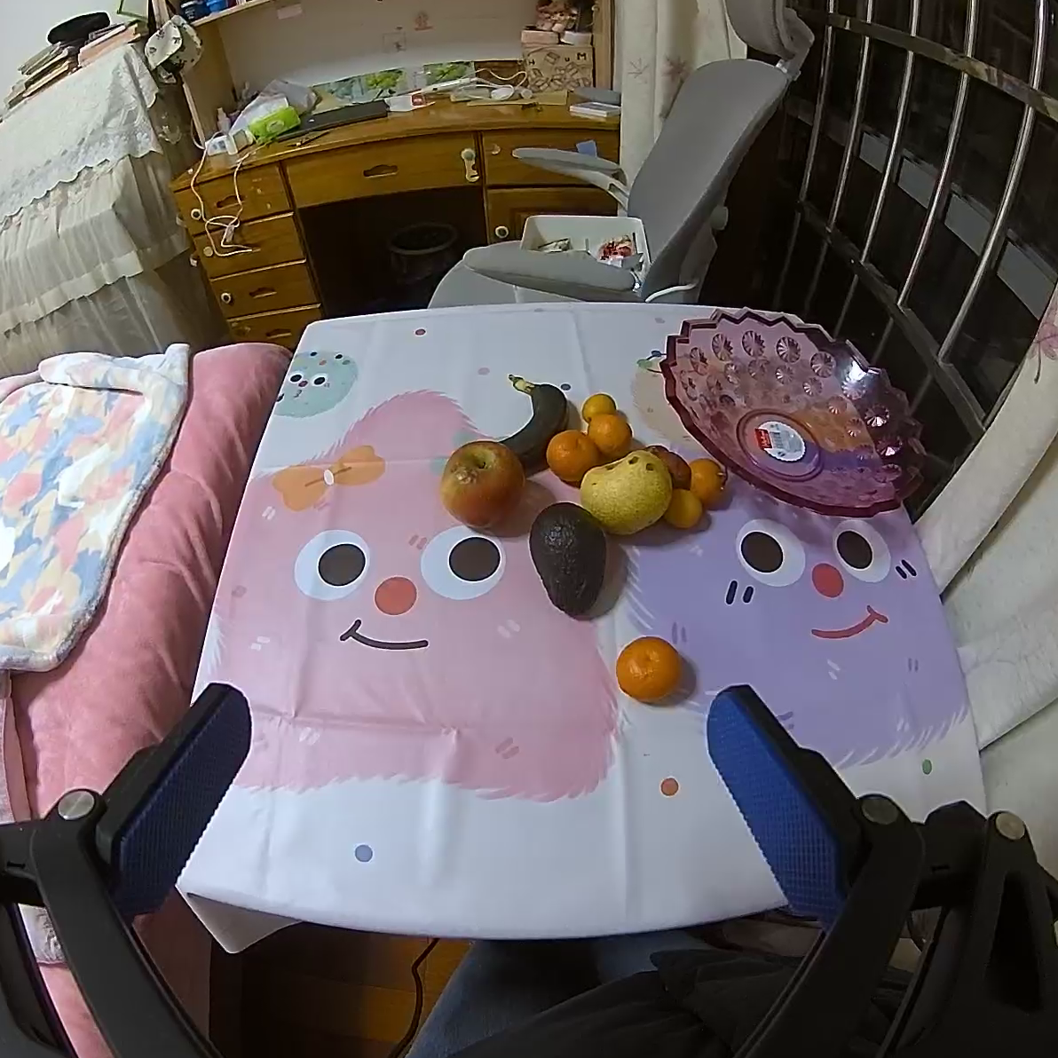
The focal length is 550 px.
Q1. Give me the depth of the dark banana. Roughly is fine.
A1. roughly 482 millimetres

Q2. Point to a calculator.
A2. not in the image

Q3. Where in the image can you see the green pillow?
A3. not found

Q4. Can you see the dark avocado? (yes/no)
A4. yes

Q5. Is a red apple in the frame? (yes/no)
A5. yes

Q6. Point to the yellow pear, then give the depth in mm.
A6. [627, 491], 395 millimetres

